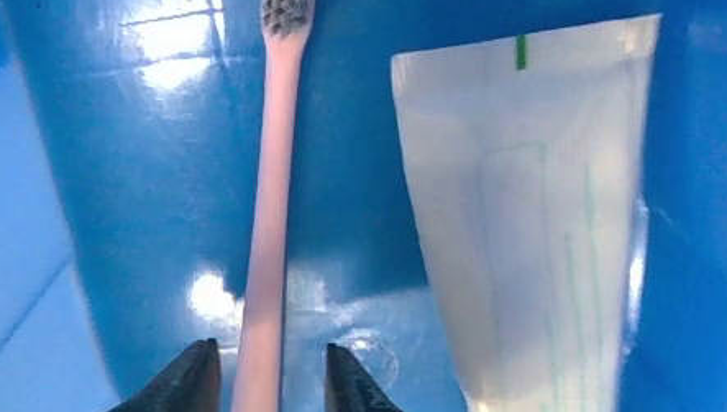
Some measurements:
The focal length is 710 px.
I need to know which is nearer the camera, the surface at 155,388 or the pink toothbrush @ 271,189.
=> The surface at 155,388
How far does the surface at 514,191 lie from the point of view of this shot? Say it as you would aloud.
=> One hundred thirty-seven millimetres
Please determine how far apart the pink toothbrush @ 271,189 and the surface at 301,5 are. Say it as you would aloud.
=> Thirty-seven millimetres
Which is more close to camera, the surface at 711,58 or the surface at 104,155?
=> The surface at 711,58
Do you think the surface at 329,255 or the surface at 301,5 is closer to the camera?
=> The surface at 301,5
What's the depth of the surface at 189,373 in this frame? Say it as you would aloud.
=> One hundred fifteen millimetres
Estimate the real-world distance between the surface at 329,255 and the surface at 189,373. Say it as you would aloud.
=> Fifty-one millimetres
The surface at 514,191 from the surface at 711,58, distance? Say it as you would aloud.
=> Thirty-nine millimetres
